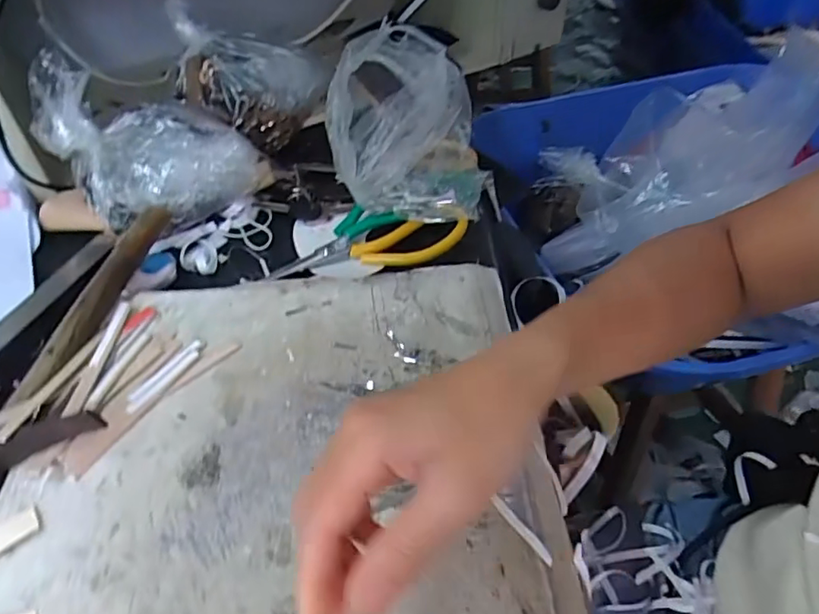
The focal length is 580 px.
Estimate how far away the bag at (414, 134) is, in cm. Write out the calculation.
Opposite edges: (404, 24), (405, 218)
Physical span: about 16.5 cm
Apparent span = sqrt((405 - 404)^2 + (218 - 24)^2) = 194 px
Distance from the camera = focal length * physical span / apparent span = 580 * 16.5 / 194 = 49.3 cm
